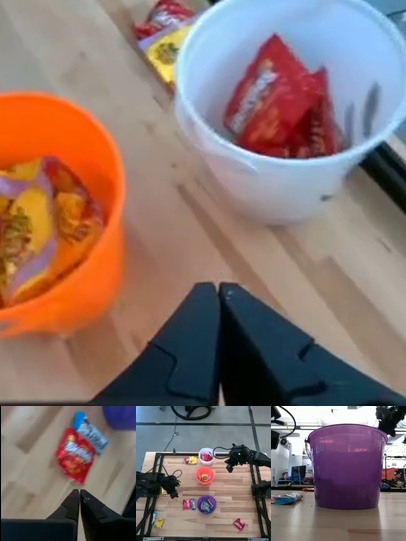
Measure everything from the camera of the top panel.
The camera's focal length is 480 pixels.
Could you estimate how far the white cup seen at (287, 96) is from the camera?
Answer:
About 33.4 cm.
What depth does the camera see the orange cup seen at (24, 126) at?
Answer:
Around 31.6 cm.
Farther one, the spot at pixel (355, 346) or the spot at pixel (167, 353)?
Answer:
The spot at pixel (355, 346) is deeper.
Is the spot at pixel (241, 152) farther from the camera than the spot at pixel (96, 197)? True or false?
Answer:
false
